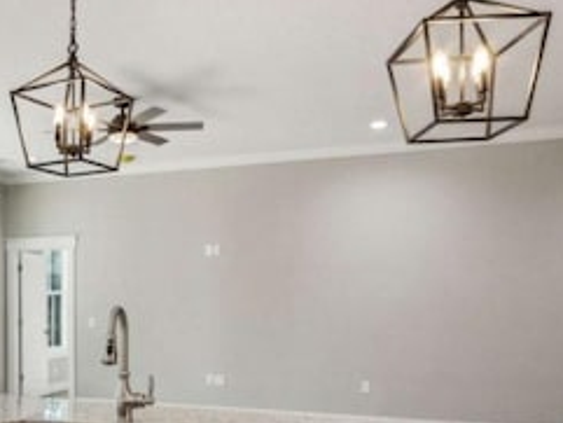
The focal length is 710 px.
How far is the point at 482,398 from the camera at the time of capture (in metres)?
7.00

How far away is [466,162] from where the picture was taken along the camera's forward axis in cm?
725

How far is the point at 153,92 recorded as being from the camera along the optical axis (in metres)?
5.29

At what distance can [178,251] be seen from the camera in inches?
302

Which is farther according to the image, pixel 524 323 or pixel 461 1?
pixel 524 323

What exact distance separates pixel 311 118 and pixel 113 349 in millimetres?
4229

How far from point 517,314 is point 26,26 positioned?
509 cm

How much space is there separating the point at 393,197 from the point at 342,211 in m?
0.49

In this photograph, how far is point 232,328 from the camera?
294 inches

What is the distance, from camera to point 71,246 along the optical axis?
7896 mm

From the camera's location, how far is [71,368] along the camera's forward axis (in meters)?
7.74

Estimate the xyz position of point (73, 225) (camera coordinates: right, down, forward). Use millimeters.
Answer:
(-2404, 152, 7945)

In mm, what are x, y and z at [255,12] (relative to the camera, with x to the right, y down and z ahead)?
(-175, -1033, 3968)

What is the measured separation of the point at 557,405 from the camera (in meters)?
6.90

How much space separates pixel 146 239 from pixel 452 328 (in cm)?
318

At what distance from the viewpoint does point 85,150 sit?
7.70 feet

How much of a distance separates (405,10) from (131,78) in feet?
6.00

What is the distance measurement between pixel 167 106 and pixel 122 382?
364 centimetres

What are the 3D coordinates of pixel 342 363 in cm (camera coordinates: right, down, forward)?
(55, 152, 725)
